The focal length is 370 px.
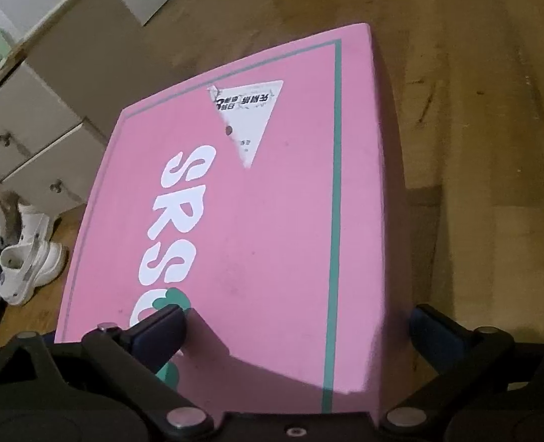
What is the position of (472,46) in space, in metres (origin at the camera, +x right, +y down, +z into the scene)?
(0.326, -0.290, 0.498)

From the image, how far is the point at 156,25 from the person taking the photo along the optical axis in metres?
1.370

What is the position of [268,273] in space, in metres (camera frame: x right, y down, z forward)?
(-0.001, 0.019, 0.133)

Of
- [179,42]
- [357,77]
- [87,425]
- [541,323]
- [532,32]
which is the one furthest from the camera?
[179,42]

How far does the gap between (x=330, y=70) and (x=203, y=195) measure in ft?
0.268

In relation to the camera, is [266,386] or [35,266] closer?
[266,386]

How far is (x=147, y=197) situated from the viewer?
184 millimetres

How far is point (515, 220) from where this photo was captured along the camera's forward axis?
1.102 ft

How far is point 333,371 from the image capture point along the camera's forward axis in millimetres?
105

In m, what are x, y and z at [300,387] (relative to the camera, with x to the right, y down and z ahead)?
(0.008, 0.052, 0.107)

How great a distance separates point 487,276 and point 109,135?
571mm

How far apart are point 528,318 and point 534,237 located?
89mm

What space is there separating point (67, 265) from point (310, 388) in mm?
746

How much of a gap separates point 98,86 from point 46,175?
20.4 cm

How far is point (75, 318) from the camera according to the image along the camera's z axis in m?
0.170

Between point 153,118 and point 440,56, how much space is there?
0.505 meters

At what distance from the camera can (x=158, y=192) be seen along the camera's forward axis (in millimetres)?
182

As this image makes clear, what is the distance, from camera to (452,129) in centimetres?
43.5

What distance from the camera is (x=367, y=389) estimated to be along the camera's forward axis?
3.77 inches

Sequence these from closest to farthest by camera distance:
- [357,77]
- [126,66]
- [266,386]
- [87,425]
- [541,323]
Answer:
[87,425]
[266,386]
[357,77]
[541,323]
[126,66]

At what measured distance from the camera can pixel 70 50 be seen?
48.5 centimetres

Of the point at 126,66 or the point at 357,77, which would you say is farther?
the point at 126,66

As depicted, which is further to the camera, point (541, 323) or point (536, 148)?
point (536, 148)
